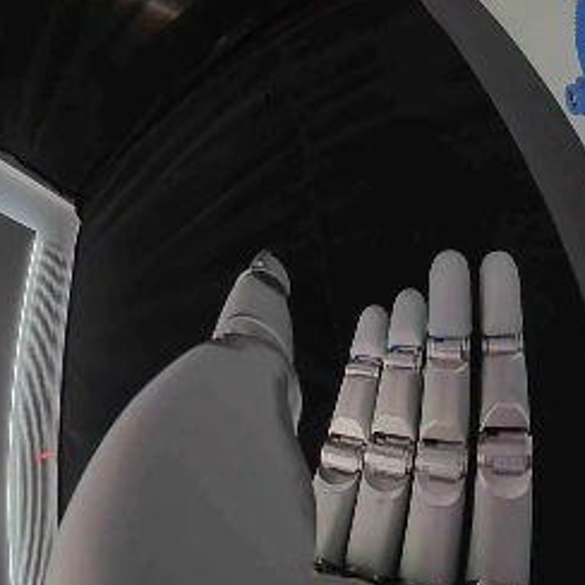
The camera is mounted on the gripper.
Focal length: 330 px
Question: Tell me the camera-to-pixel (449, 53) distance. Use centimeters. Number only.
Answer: 62.7

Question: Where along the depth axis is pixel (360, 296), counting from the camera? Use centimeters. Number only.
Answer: 57.2

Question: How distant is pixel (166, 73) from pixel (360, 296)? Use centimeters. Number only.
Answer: 105.6

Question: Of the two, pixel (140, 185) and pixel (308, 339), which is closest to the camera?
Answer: pixel (308, 339)

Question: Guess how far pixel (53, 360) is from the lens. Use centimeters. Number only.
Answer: 111.3

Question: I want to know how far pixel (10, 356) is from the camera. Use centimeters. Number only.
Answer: 101.1

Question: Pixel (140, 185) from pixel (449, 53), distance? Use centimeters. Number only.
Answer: 103.3

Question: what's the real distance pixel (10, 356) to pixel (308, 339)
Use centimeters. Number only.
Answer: 126.2

